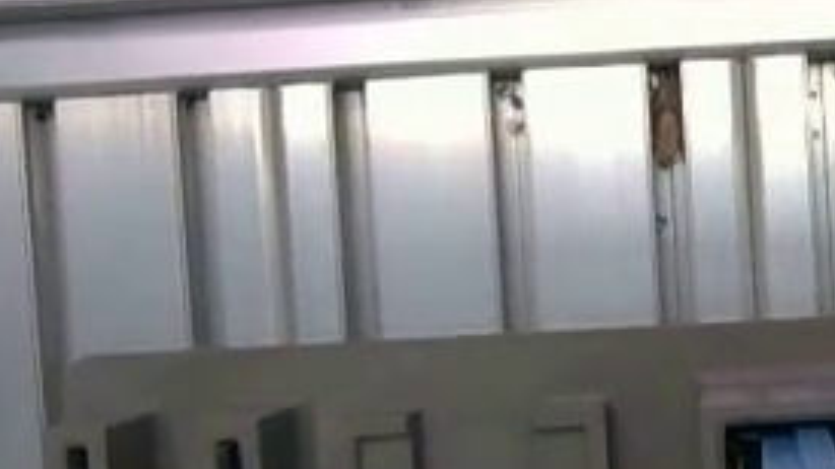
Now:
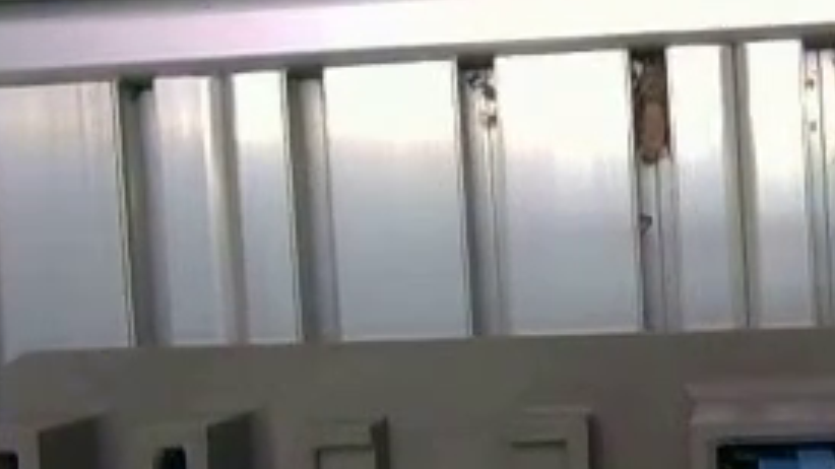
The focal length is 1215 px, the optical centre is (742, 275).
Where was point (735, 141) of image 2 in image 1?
[744, 147]
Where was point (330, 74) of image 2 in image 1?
[371, 86]
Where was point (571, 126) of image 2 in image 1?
[593, 134]
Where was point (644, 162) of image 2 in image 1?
[660, 167]
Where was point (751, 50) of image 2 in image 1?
[759, 64]
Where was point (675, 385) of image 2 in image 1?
[688, 373]
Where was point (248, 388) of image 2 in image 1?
[294, 384]
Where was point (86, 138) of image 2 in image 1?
[147, 146]
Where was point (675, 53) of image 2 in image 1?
[688, 66]
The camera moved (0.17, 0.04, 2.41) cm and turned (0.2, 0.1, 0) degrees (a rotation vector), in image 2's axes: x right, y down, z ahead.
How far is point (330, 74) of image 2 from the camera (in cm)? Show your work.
Same point in image 1: (371, 86)
Lens distortion: small
With the camera's turn undone = (371, 86) rotated by (-0.2, -0.1, 0) degrees = (369, 90)
Parallax in x = 369 - 330 = 39 px
Pixels from centre = 369 - 742 = -373 px
Depth = (focal length * move right - pixels from centre * move ahead) / parallax = (1215 * 0.17 - (-373) * 2.41) / 39 = (206.55 - (-898.93)) / 39 = 1105.48 / 39 = 28.3 cm
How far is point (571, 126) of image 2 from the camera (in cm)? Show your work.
Same point in image 1: (593, 134)
Lens distortion: small
With the camera's turn undone = (593, 134) rotated by (-0.2, -0.1, 0) degrees = (591, 138)
Parallax in x = 591 - 571 = 20 px
Pixels from centre = 591 - 742 = -151 px
Depth = (focal length * move right - pixels from centre * move ahead) / parallax = (1215 * 0.17 - (-151) * 2.41) / 20 = (206.55 - (-363.91)) / 20 = 570.46 / 20 = 28.5 cm
